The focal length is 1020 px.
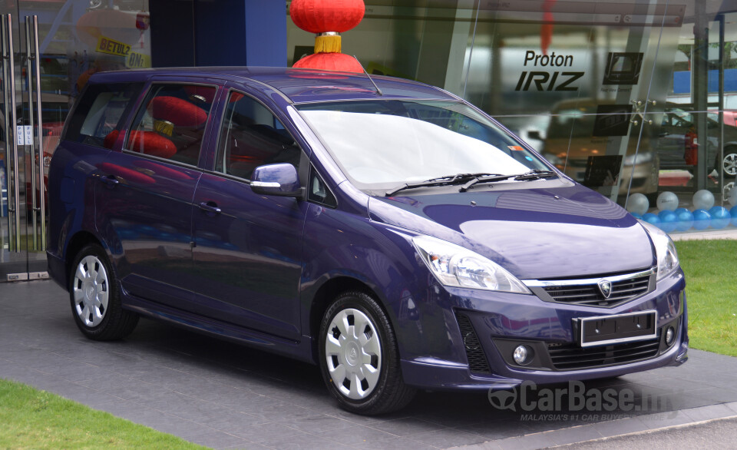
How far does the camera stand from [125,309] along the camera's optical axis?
7.11 metres

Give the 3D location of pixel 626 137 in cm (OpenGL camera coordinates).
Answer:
(413, 140, -1625)

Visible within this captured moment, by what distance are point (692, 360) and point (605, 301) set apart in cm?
224

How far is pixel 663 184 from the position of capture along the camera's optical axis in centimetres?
1656

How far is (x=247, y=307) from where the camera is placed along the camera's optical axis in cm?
605

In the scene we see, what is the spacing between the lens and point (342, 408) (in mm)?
5633

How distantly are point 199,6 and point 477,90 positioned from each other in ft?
15.4

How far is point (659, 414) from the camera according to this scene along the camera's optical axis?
18.6ft

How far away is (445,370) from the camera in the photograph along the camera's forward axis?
16.6 ft

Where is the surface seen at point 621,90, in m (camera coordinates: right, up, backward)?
(3.98, 2.12, -16.00)

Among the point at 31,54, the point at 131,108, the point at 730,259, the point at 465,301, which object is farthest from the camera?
the point at 730,259

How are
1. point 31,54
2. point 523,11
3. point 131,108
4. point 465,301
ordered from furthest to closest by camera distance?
point 523,11 → point 31,54 → point 131,108 → point 465,301

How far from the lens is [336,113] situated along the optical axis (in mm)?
6160

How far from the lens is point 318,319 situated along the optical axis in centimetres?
573

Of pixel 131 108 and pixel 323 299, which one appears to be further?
pixel 131 108

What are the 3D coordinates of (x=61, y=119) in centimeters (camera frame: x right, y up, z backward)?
(-331, 114, -1098)

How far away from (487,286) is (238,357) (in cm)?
258

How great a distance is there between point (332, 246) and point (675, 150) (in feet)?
40.8

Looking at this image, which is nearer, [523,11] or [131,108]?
[131,108]

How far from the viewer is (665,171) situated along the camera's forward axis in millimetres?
16609

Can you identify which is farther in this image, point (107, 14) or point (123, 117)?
point (107, 14)

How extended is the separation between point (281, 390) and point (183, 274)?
3.31ft

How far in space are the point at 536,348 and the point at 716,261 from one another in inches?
311
